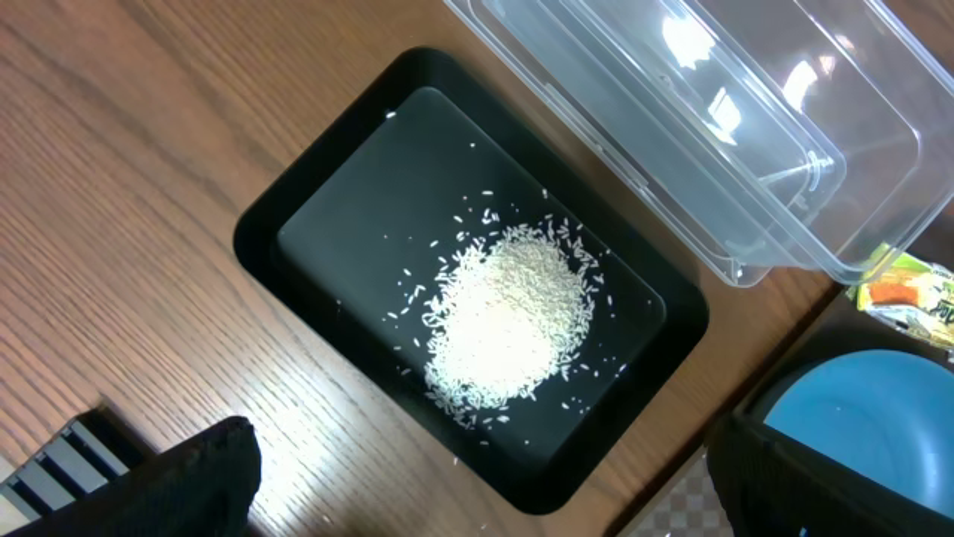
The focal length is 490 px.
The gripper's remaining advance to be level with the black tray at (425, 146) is 11 inches.
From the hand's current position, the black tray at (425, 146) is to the left.
